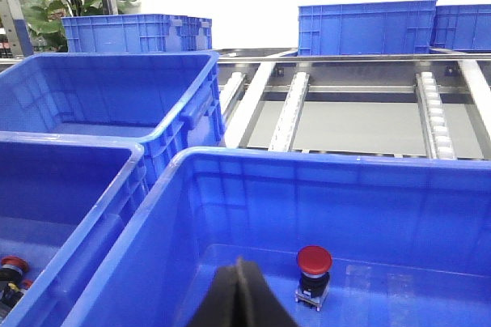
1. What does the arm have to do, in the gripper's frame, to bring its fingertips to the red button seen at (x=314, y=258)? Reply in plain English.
In the end effector's own frame, reaching the red button seen at (x=314, y=258) takes a move of 3.5 in right, 6.4 in down and 11.4 in forward.
